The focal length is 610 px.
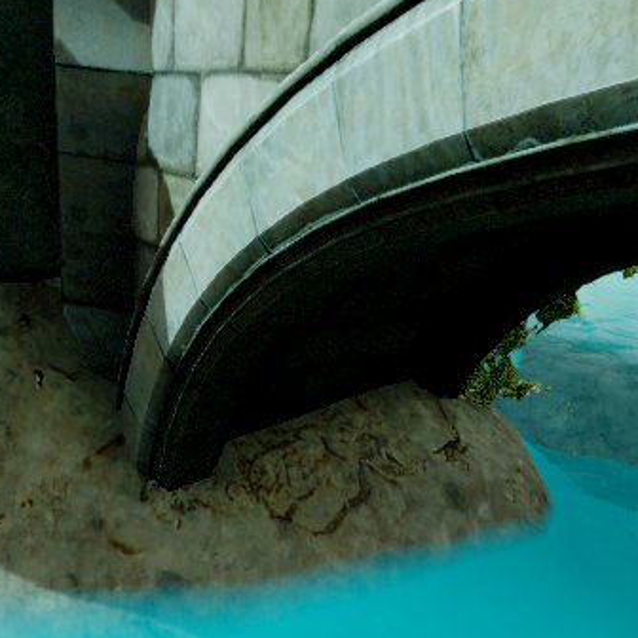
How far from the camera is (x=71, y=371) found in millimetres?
5720

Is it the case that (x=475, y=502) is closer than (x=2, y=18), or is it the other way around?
(x=2, y=18)

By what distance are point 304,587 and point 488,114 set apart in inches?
170

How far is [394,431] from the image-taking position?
21.7 ft

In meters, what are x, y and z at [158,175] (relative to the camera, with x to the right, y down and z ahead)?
(-1.20, -1.05, 4.78)

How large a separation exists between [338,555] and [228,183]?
3561 mm

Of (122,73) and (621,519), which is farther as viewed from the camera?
(621,519)

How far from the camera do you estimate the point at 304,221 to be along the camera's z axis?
3.23m

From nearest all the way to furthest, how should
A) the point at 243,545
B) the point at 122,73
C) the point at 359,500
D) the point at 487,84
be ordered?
the point at 487,84
the point at 122,73
the point at 243,545
the point at 359,500

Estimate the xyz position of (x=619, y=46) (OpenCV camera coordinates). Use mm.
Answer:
(896, -797, 1876)

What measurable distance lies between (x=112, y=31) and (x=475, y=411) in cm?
568

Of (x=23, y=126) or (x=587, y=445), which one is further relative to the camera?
(x=587, y=445)

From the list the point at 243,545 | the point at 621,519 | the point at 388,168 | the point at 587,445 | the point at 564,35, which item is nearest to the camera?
the point at 564,35

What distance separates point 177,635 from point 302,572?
3.91 ft

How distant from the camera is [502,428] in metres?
7.96

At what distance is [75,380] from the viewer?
5693 millimetres

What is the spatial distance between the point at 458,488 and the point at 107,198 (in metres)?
4.49

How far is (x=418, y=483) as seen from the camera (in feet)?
20.5

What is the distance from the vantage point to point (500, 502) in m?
6.55

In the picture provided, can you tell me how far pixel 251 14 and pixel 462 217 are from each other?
6.17ft

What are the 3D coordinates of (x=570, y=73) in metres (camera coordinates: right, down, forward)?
(0.80, -0.77, 2.00)

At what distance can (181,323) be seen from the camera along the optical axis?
14.5ft

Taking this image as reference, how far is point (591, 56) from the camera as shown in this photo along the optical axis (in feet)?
6.39
